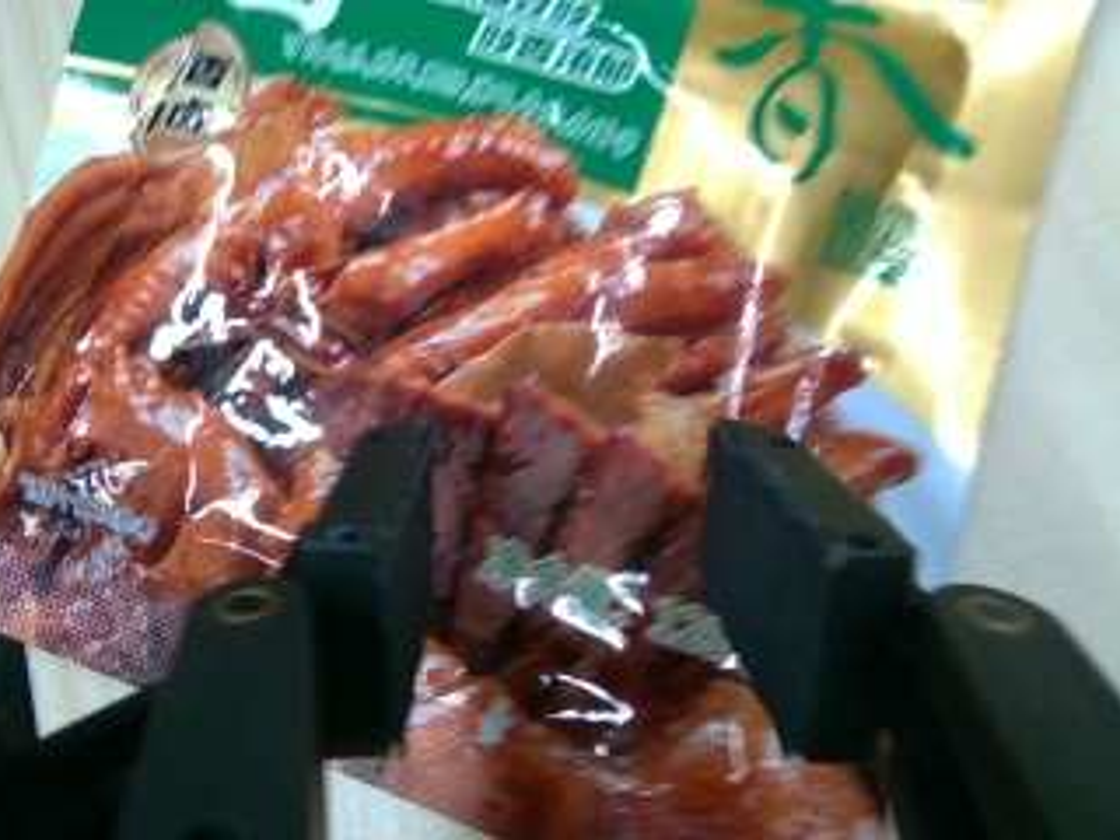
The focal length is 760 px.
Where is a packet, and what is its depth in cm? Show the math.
Location: (575, 225)
Edge pixels: (21, 230), (973, 464)
Span in the image = √((973 - 21)² + (464 - 230)²) = 980 px
Actual span ≈ 15.8 cm
Distance = focal length · actual span / span in the image = 760 · 15.8 / 980 = 12.3 cm
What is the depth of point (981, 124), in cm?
12.1
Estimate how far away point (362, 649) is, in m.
0.07
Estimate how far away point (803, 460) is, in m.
0.08
